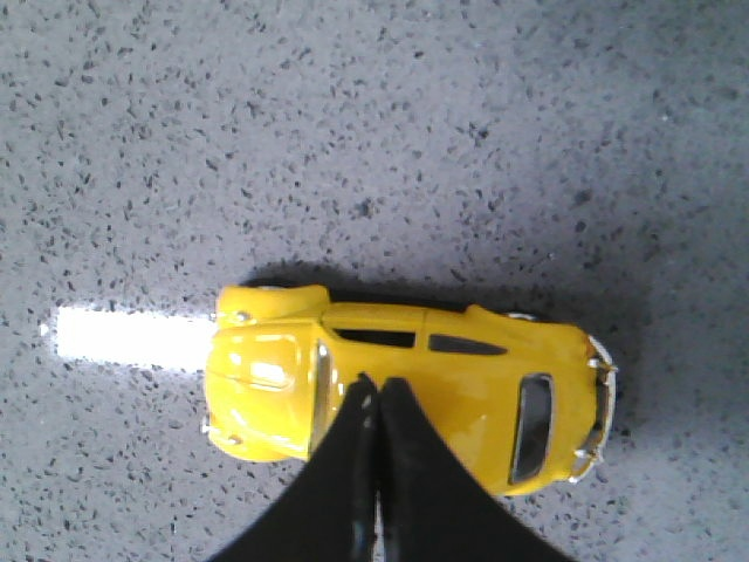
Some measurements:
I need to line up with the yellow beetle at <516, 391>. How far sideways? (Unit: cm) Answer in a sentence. The left-right offset of the yellow beetle at <516, 391> with respect to the end effector is 3.1 centimetres right.
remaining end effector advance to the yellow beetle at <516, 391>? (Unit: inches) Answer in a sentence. Along the gripper's pointing direction, the yellow beetle at <516, 391> lies ahead of the fingertips by 0.6 inches.
